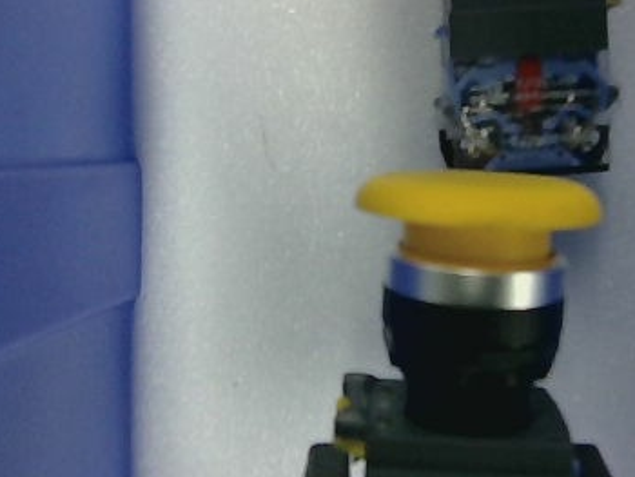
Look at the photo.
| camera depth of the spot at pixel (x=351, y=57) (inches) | 7.9 |
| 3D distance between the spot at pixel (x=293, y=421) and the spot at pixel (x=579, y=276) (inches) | 3.1 |
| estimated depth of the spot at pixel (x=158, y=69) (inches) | 8.1 |
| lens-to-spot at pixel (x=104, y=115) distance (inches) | 7.5 |
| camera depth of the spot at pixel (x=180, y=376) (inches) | 8.4 |
